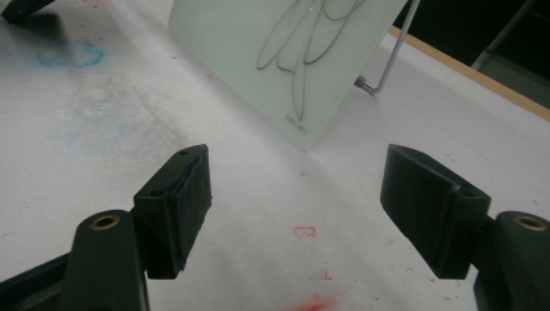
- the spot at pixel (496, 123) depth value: 308 mm
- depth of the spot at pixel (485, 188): 234 mm
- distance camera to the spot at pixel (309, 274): 158 mm
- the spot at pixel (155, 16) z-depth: 323 mm
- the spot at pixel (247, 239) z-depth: 164 mm
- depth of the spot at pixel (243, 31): 239 mm
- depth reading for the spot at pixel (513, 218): 65 mm
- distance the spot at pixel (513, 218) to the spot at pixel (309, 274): 112 mm
